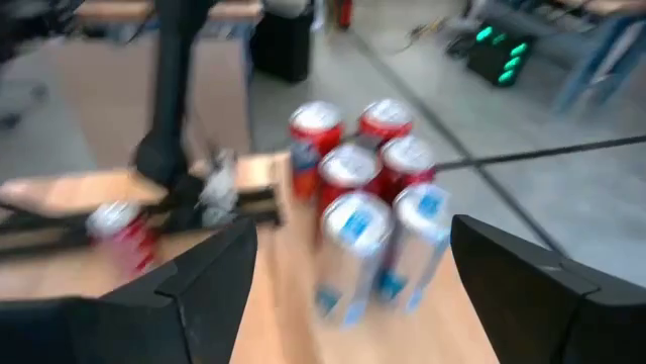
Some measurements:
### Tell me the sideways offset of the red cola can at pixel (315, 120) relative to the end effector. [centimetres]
left by 1.9 cm

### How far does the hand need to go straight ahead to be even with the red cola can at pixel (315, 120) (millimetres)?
279 mm

